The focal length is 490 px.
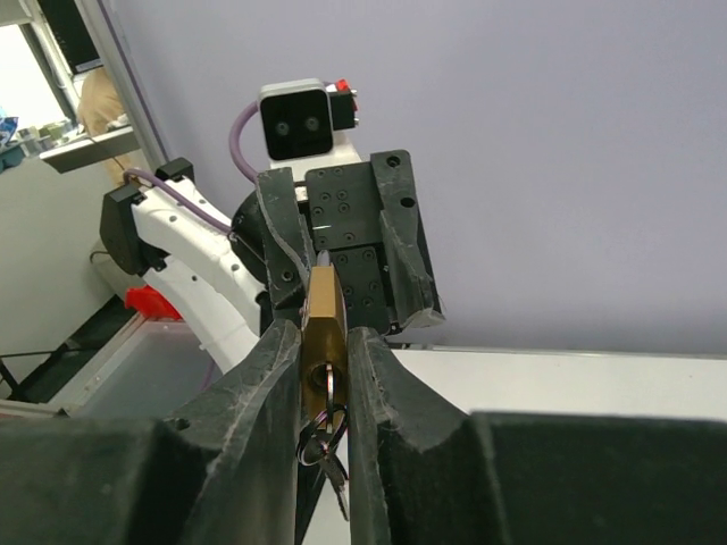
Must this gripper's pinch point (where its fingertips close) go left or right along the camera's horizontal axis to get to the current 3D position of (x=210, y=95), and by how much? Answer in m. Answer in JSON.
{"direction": "left", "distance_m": 0.212}

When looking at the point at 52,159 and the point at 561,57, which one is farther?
the point at 52,159

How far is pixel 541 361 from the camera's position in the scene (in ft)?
2.39

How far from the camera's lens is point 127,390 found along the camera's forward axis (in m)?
0.86

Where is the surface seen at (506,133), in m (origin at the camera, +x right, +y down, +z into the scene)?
(0.177, -0.174, 0.622)

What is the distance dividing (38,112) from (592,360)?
2973mm

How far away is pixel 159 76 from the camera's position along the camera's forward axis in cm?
70.2

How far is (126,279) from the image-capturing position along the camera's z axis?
2501mm

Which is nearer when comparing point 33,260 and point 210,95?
point 210,95

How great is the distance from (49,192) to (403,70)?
2.34 m

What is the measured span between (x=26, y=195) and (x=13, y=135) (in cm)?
35.6

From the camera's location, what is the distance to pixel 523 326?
2.559 ft

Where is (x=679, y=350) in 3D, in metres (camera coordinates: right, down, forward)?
(0.455, 0.112, 0.729)

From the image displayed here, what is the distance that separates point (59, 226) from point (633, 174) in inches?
100.24

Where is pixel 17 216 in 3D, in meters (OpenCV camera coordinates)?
(-1.608, -0.262, 2.166)

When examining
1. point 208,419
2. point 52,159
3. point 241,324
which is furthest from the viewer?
point 52,159

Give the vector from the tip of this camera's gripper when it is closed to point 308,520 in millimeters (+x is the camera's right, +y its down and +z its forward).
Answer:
(-55, 279, 432)

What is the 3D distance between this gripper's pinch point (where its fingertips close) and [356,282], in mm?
117

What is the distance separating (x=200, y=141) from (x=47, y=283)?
6.630 feet

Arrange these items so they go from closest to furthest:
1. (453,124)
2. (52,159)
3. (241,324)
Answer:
(241,324)
(453,124)
(52,159)

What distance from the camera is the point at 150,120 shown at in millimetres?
740

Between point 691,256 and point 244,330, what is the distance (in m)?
0.57

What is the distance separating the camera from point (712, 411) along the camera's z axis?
605 millimetres

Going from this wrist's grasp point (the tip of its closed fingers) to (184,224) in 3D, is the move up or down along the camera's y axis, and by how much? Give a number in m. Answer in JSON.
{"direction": "up", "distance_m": 0.063}

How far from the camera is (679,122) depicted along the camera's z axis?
56.7cm

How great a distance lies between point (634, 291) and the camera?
2.288 feet
